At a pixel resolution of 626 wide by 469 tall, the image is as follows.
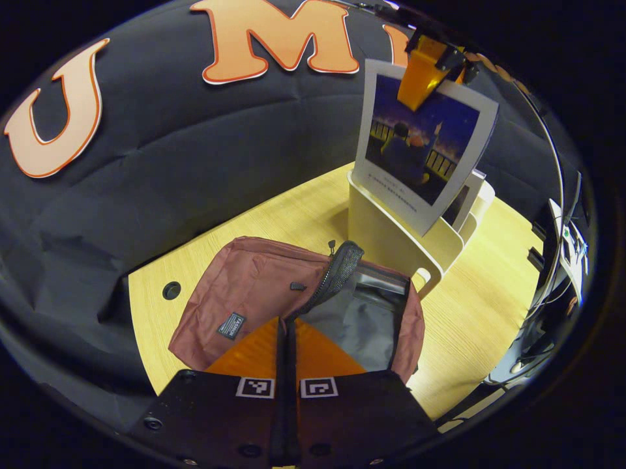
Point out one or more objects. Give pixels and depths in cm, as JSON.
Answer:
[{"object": "schoolbag", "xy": [254, 293], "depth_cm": 32.4}, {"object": "bookshelf", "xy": [394, 238], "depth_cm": 32.3}]

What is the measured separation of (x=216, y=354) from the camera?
0.776ft

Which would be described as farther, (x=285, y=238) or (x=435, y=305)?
(x=285, y=238)

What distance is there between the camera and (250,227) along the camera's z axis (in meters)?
0.55

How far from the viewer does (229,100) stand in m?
0.29

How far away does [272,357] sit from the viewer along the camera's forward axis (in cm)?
8.7

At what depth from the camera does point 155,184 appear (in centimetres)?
32.1

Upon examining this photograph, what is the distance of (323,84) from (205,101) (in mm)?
277

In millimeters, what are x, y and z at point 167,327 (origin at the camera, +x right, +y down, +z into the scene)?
(-319, 244, 340)

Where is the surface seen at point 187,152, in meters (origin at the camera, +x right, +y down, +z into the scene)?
(-0.234, -0.184, 0.320)

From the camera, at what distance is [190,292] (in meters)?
0.41

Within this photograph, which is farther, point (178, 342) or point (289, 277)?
point (289, 277)

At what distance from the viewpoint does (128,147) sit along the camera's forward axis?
226 mm

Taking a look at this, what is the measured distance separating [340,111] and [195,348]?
0.67m

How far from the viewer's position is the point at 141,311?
0.36 metres

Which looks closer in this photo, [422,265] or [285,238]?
[422,265]

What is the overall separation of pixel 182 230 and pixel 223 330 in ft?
1.08

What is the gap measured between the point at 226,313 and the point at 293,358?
255 millimetres
